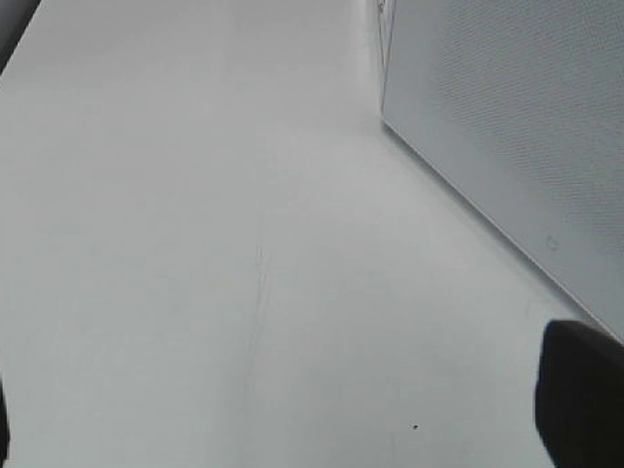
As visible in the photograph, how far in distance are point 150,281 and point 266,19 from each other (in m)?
0.330

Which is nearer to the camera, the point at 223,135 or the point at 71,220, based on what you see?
the point at 71,220

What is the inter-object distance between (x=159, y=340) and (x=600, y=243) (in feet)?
0.880

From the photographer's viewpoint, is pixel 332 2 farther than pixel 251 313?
Yes

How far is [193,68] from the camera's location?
0.612 metres

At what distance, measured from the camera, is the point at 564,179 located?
398 millimetres

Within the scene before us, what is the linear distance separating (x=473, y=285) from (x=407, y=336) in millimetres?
61

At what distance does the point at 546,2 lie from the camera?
35.7 centimetres

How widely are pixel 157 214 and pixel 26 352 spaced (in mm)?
134

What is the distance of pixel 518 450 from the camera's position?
0.382 m

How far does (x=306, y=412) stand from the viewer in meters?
0.394

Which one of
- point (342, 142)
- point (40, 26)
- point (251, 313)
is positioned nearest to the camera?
point (251, 313)

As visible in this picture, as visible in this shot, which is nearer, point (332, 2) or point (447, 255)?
point (447, 255)

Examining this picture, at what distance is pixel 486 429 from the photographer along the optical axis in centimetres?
39.0

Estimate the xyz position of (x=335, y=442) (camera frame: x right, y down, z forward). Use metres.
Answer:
(0.013, 0.117, 0.383)

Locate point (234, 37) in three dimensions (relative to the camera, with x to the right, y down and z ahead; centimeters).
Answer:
(-7.5, -19.0, 64.4)

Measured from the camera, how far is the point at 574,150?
0.382 m

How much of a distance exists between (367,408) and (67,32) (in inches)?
18.88

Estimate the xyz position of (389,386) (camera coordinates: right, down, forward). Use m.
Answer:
(0.046, 0.090, 0.405)

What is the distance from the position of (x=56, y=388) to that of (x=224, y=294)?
0.118 m

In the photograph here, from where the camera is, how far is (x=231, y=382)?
0.406m

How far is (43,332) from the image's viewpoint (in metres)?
0.428

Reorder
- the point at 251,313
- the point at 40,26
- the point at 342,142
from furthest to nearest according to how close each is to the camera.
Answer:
1. the point at 40,26
2. the point at 342,142
3. the point at 251,313
